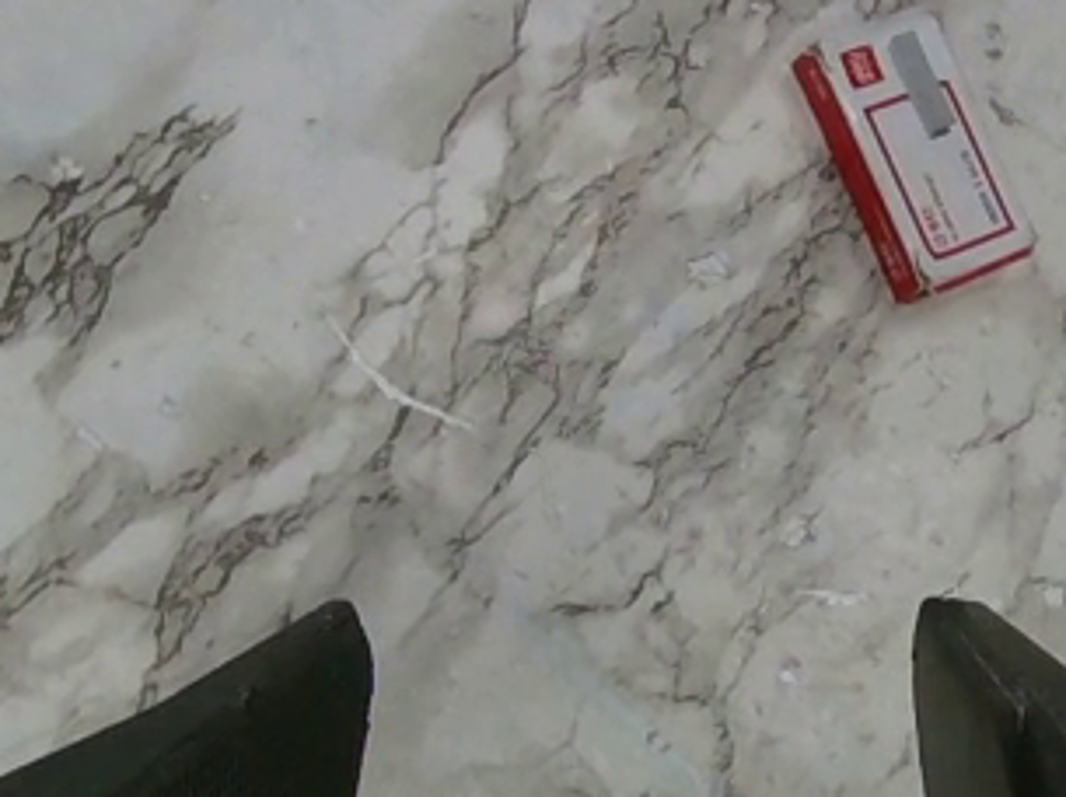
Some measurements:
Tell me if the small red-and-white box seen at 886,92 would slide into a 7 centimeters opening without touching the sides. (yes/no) yes
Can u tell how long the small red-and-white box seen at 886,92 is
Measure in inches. 2.7 inches, roughly.
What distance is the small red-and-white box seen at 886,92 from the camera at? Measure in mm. About 346 millimeters.
